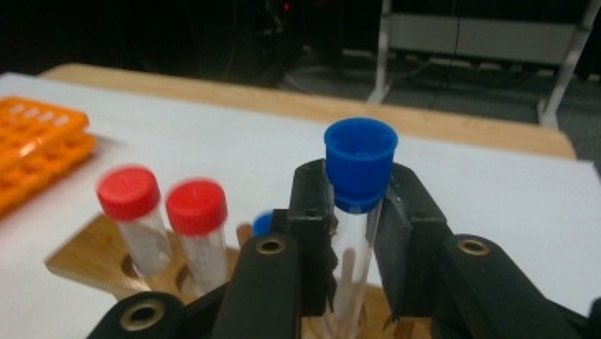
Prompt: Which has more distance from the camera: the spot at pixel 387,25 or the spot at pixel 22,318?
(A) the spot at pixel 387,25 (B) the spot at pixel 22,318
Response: (A) the spot at pixel 387,25

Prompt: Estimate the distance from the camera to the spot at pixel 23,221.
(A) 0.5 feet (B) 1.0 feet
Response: (B) 1.0 feet

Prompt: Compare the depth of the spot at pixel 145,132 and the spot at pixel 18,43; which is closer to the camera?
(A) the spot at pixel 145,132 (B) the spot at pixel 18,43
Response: (A) the spot at pixel 145,132

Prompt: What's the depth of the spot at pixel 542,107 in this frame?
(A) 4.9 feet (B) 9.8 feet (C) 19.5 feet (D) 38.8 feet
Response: (A) 4.9 feet

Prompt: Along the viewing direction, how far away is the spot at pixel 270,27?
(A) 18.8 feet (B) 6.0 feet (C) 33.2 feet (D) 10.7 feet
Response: (B) 6.0 feet

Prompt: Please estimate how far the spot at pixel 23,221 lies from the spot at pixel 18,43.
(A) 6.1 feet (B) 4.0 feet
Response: (B) 4.0 feet

